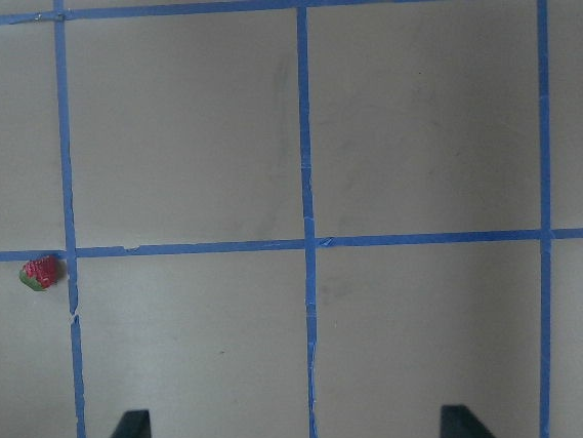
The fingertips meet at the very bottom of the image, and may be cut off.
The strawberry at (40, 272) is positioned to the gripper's left.
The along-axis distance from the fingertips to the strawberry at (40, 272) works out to 30 cm.
